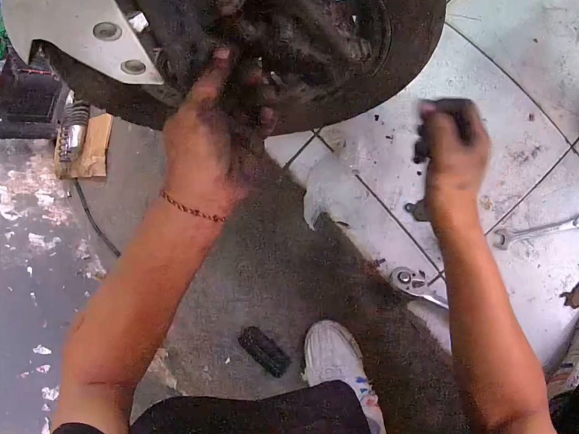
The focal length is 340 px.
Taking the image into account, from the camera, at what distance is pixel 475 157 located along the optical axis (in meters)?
0.257

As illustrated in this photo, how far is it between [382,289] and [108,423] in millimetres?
427

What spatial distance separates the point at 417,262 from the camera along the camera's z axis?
48.1cm

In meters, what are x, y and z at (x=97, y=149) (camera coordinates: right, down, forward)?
(-0.520, -0.197, 0.798)

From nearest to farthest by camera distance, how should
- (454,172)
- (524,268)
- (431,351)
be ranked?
(454,172) < (524,268) < (431,351)

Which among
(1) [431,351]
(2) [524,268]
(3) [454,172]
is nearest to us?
(3) [454,172]

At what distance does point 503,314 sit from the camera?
0.856 ft

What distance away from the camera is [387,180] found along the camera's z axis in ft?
1.649

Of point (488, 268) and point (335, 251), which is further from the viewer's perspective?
point (335, 251)

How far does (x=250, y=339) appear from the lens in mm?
624

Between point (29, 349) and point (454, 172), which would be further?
point (29, 349)

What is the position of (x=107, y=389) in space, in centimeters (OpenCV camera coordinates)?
(-15.0, 13.7, 21.7)

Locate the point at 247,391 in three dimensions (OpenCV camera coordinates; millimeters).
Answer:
(-86, 360, 623)

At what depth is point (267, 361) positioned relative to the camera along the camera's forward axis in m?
0.601

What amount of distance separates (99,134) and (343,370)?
82.9 centimetres

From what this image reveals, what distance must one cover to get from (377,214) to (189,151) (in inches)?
13.85

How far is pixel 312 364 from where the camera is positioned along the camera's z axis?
525mm

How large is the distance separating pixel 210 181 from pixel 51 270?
2.408 ft

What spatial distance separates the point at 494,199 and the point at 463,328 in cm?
23.4

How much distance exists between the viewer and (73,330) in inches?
9.72

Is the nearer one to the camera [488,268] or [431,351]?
[488,268]

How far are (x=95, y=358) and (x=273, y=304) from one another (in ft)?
1.291

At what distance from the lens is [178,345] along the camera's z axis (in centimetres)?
72.2
